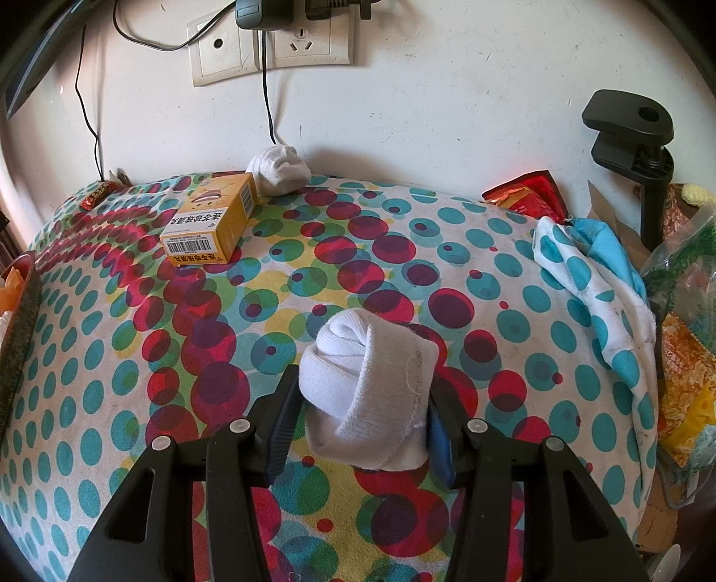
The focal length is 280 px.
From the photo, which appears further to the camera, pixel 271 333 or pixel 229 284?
pixel 229 284

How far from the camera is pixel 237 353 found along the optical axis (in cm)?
13.5

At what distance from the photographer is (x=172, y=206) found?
23.4 cm

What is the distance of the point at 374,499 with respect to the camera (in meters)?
0.093

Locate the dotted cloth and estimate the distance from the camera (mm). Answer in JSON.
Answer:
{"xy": [134, 358], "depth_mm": 128}

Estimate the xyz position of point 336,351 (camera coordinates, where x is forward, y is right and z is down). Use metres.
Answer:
(0.094, -0.007, 0.016)

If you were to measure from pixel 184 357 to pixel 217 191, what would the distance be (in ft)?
0.435

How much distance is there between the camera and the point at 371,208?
217mm

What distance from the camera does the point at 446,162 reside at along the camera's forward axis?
0.221 meters

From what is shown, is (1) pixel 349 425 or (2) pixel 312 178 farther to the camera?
(2) pixel 312 178

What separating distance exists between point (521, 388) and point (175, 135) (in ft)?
1.352

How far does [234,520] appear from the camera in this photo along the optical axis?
42 millimetres

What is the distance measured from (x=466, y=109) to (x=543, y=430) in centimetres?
23.9

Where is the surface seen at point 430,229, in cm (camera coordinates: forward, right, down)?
(20.1, 5.6, -5.7)

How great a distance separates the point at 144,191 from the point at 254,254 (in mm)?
265

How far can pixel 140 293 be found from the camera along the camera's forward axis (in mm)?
160

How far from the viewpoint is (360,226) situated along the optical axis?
201 mm

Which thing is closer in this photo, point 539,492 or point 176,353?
point 539,492

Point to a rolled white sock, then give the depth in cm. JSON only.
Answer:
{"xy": [367, 381], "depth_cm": 8.2}
